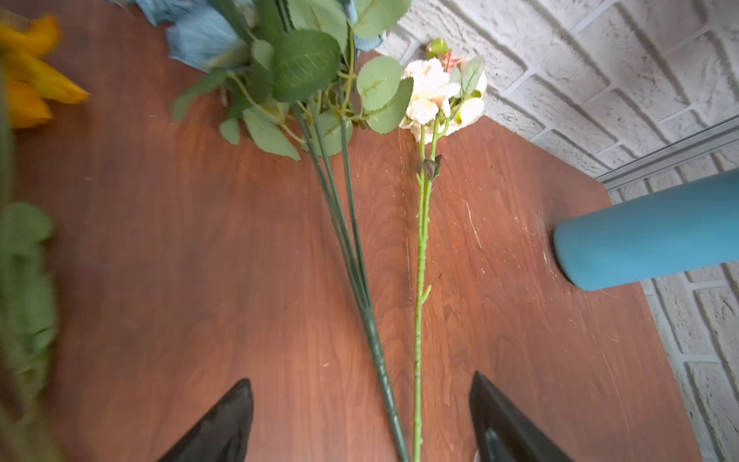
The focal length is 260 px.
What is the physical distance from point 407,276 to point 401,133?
5.91 inches

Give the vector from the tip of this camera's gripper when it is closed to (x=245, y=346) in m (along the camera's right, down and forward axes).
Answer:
(-0.068, 0.007, 0.059)

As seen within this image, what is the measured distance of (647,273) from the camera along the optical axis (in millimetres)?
311

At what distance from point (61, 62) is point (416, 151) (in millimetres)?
270

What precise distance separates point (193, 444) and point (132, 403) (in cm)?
9.3

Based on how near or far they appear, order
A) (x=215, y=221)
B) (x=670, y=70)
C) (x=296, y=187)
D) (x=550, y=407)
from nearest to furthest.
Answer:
1. (x=215, y=221)
2. (x=296, y=187)
3. (x=550, y=407)
4. (x=670, y=70)

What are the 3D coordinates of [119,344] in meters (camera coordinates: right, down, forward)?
(-0.120, 0.047, 0.127)

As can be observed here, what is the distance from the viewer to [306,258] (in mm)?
188

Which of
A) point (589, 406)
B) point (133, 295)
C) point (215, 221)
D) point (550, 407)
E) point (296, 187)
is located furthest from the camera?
point (589, 406)

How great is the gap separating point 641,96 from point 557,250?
0.293m

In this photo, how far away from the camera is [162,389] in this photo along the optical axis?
130 millimetres

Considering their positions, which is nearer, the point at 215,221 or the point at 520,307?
the point at 215,221

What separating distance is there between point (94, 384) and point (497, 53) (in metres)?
0.478

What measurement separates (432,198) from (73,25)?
11.35 inches

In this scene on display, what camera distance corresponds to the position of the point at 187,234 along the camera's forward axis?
155 millimetres

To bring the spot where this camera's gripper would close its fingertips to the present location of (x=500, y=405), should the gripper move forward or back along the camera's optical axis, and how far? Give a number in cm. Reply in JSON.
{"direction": "back", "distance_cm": 1.9}

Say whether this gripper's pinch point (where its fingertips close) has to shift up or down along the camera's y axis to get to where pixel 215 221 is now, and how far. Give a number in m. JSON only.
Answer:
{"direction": "up", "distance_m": 0.063}

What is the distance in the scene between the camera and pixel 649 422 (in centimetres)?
37.6

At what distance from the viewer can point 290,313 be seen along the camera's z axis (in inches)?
6.74

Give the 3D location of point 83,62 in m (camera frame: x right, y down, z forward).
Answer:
(-0.167, -0.100, 0.154)

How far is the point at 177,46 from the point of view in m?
0.163

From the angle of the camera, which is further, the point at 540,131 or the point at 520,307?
the point at 540,131

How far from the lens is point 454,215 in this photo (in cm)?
28.8

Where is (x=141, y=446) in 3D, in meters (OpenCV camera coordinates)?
(-0.104, 0.090, 0.121)

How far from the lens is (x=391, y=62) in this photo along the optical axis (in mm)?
215

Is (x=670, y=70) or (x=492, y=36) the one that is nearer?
(x=492, y=36)

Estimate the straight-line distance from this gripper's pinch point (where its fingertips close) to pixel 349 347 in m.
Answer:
0.093
